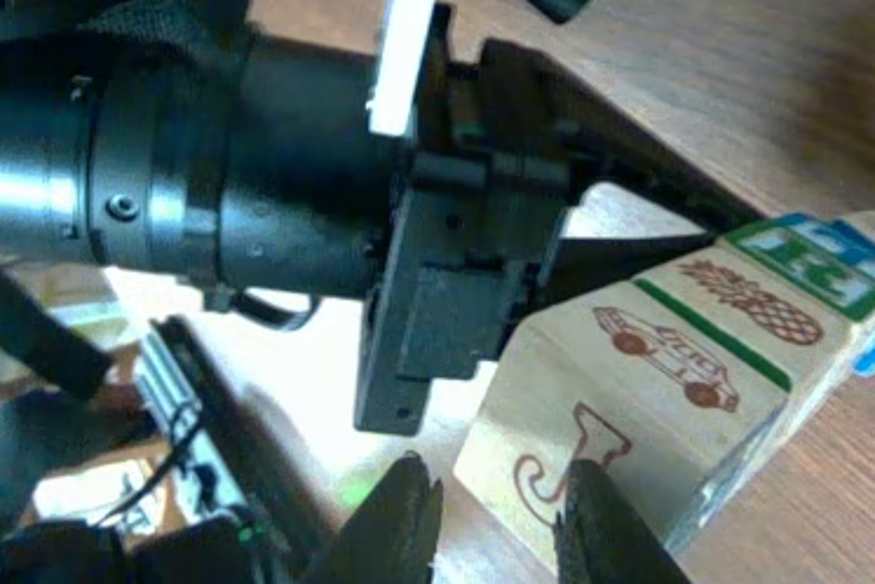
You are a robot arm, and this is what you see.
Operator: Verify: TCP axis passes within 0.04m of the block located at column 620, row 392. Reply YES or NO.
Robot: YES
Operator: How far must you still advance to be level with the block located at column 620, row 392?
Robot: approximately 0.010m
